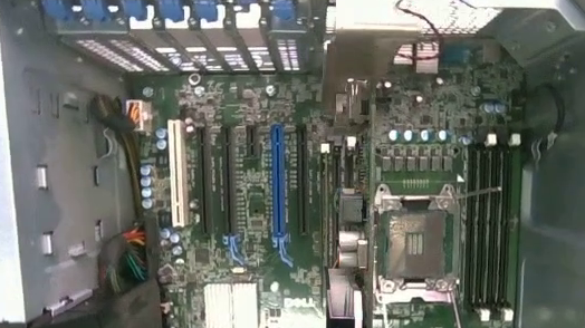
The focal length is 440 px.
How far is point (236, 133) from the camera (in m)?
0.363
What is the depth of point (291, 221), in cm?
37.2
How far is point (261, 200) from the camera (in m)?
0.370
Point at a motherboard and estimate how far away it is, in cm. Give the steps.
Position in the image: (266, 191)
Opposite edges: (161, 246), (517, 223)
Span in pixels = √((517 − 161)² + (246 − 223)²) = 357 px
Physical span ≈ 30.4 cm
Depth = focal length × physical span ÷ span in pixels = 440 × 30.4 ÷ 357 = 37.5 cm
